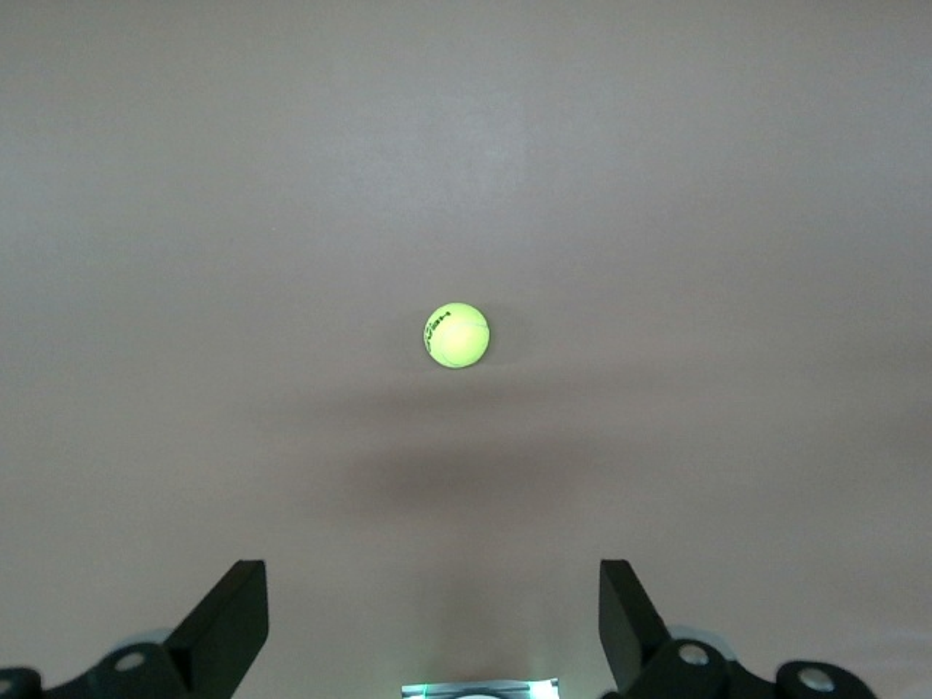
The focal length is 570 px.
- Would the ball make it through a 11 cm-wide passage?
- Yes.
